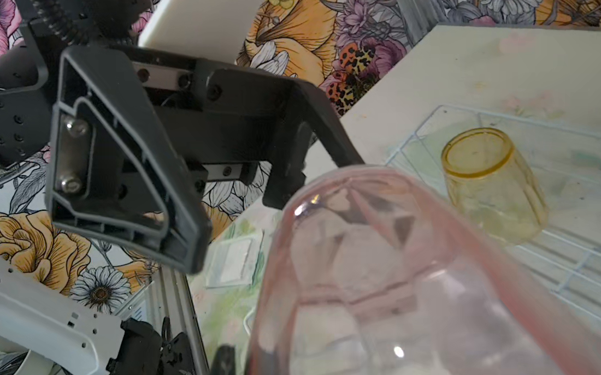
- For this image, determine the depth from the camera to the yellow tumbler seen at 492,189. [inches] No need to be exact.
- 15 in.
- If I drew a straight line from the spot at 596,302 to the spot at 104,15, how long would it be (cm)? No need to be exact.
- 44 cm.
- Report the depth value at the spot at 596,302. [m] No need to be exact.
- 0.37 m.
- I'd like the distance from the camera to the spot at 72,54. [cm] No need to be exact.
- 11 cm.
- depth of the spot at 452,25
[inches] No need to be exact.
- 31 in.
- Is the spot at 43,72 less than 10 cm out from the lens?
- No.
